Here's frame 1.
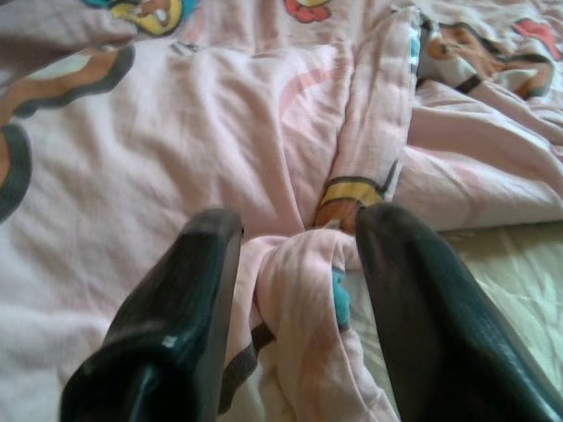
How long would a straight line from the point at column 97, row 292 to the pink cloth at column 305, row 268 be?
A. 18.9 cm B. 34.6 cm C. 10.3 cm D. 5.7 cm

C.

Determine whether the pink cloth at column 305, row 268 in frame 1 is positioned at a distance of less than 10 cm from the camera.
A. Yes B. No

B.

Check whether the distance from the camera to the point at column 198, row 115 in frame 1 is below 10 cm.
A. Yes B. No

B.

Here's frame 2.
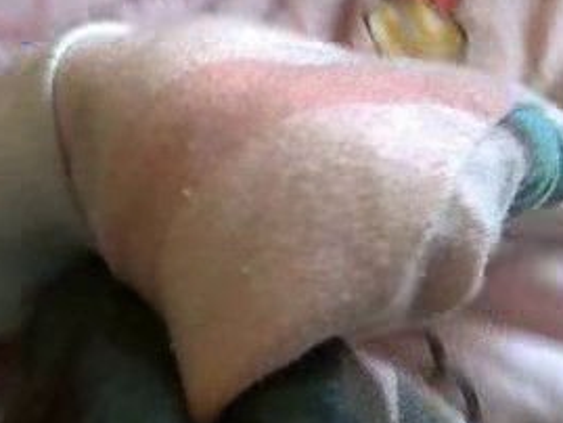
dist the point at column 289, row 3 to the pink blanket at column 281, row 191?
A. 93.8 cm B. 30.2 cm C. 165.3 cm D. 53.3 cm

D.

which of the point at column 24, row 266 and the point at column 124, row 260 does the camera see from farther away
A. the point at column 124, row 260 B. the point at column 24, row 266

B.

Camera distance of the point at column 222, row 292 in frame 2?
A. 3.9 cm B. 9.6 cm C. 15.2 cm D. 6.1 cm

D.

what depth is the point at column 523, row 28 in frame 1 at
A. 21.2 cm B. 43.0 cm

B.

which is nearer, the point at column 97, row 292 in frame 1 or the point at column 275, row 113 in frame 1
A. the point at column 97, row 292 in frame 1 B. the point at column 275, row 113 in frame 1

A.

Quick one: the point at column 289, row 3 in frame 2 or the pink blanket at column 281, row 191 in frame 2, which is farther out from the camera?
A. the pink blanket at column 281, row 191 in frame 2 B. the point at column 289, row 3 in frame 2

B.

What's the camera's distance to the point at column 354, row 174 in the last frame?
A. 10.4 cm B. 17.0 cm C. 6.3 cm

C.

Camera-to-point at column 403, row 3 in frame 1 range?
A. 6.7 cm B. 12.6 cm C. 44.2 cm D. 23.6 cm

C.

